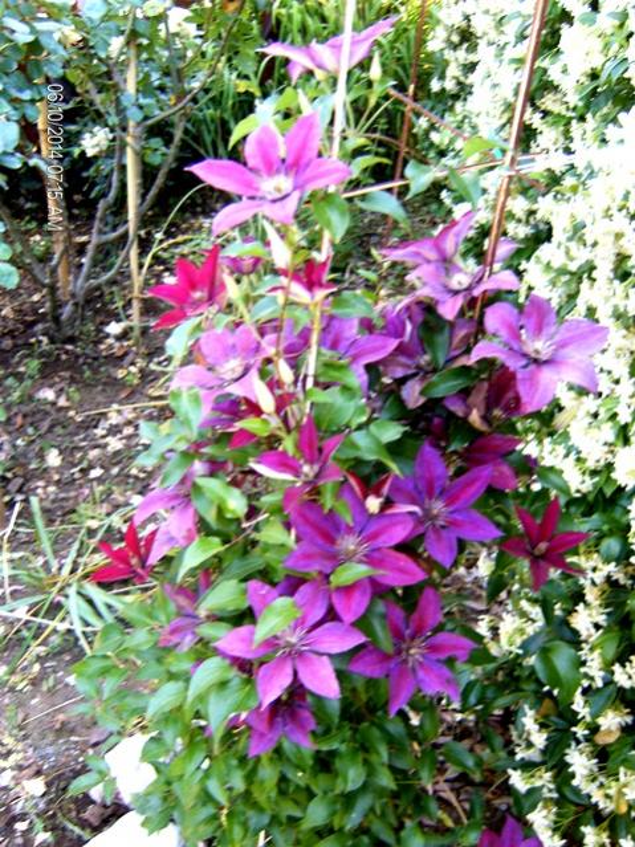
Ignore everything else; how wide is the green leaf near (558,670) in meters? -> 0.041
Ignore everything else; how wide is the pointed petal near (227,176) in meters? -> 0.024
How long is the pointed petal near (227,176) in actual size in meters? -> 0.058
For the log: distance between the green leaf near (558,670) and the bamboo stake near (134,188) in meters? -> 1.284
